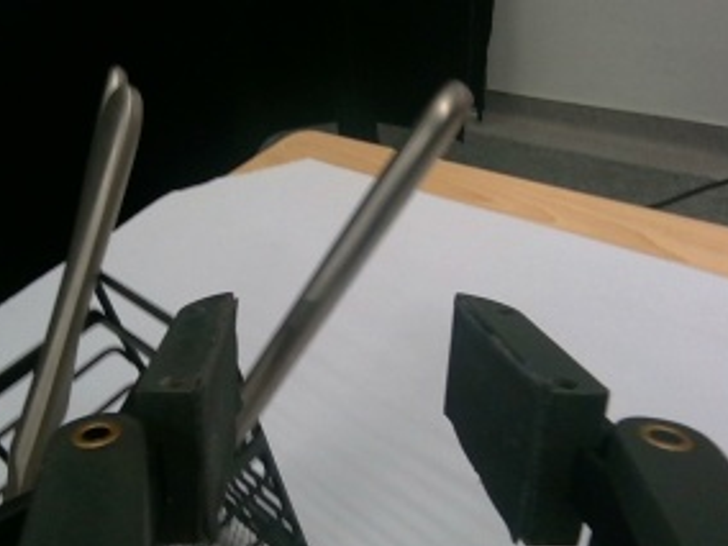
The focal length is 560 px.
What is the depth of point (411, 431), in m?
0.27
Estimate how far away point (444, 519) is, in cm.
23.8
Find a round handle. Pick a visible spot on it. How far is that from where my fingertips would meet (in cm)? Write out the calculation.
Where the fingertips would meet: pixel (340, 339), depth ≈ 11.2 cm
Round handle: pixel (344, 257), depth ≈ 11.0 cm
Forward = object depth − fingertip depth = 11.0 − 11.2 = -0.2 cm
Right of the fingertips ≈ 0.1 cm
Down from the fingertips ≈ -1.6 cm
Straight-line distance = √(forward² + right² + down²) = √((-0.2)² + 0.1² + (-1.6)²) = 1.6 cm
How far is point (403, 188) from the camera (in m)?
0.10
